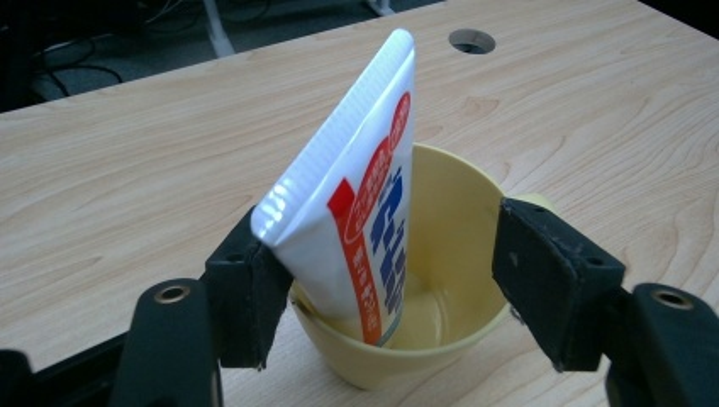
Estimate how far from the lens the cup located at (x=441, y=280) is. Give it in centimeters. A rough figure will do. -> It's roughly 20 centimeters from the lens.
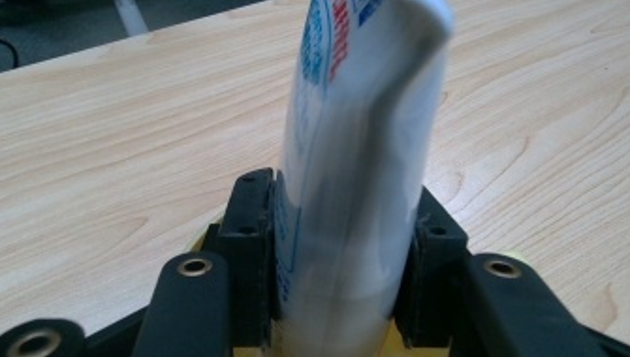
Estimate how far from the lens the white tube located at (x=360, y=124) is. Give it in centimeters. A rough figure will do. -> It's roughly 6 centimeters from the lens.
